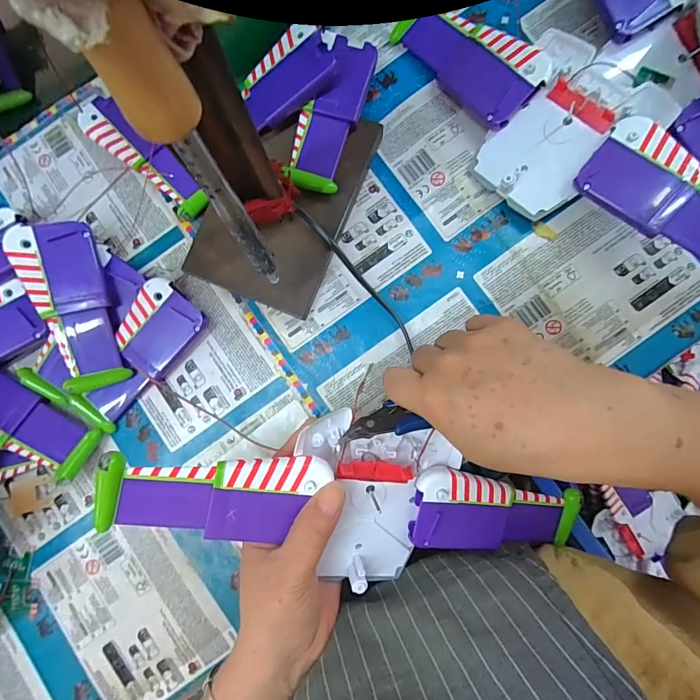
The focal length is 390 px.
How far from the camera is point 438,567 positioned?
0.834 feet

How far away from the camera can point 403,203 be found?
307 millimetres

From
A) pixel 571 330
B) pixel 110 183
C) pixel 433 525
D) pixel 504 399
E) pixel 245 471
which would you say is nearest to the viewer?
pixel 504 399

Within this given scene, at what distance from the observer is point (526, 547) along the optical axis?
26.6cm

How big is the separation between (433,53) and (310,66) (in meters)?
0.09

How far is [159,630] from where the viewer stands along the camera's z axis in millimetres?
295

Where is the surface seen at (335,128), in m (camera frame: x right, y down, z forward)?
(-0.011, -0.163, 0.289)

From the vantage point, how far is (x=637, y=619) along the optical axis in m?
0.19

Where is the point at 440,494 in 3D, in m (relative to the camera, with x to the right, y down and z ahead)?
(0.056, 0.090, 0.244)

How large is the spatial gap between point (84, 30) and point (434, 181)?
0.832 feet

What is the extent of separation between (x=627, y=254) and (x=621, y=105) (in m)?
0.10

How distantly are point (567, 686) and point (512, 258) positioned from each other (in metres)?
0.25

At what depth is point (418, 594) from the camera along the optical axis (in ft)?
0.78

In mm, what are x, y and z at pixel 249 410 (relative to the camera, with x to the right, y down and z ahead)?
(-77, 47, 302)

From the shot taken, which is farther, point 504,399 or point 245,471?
point 245,471

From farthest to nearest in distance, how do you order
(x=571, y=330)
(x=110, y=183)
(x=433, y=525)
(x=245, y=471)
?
(x=110, y=183) → (x=571, y=330) → (x=433, y=525) → (x=245, y=471)

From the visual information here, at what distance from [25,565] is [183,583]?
12.4 centimetres

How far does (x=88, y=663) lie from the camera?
0.958 ft

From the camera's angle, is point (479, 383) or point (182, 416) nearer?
point (479, 383)

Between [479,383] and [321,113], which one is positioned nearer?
[479,383]

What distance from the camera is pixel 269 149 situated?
302 millimetres

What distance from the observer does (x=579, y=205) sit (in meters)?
0.29

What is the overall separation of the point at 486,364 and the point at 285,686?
8.43 inches
